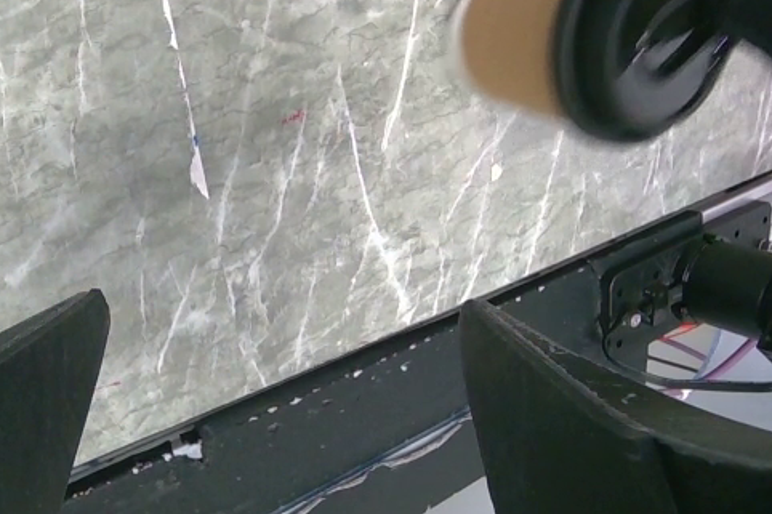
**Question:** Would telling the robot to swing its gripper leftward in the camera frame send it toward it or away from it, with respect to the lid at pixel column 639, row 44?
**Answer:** Away from it

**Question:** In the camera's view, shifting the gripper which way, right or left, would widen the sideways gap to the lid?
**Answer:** Left

